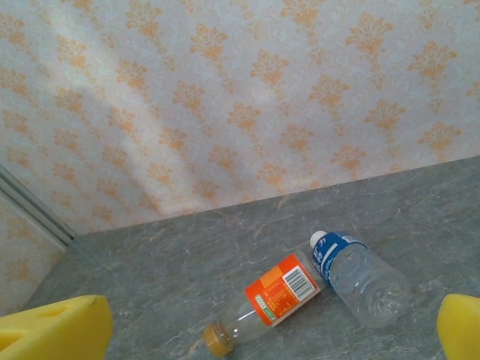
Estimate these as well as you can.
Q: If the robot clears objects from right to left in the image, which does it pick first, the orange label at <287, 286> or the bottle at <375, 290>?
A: The bottle
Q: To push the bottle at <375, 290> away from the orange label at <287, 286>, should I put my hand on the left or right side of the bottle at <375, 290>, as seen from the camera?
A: Left
